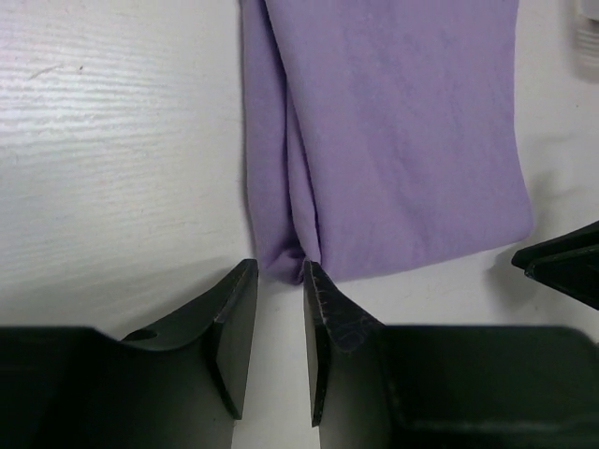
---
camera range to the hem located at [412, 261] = 0.208 metres
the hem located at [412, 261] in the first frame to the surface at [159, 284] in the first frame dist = 0.137 metres
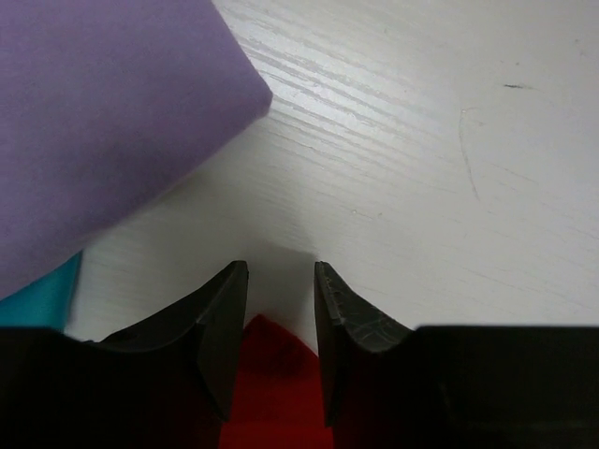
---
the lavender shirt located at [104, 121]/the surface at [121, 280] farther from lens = the surface at [121, 280]
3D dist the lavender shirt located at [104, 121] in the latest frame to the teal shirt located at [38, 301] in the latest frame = 0.074 metres
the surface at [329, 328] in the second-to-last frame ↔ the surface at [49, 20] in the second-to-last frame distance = 0.131 metres
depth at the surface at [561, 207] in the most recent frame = 0.163 metres
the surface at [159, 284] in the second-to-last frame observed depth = 0.141 metres
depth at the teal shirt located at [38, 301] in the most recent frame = 0.130 metres
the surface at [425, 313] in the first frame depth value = 0.244 metres
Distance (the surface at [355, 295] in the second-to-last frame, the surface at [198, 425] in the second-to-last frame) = 0.143 metres
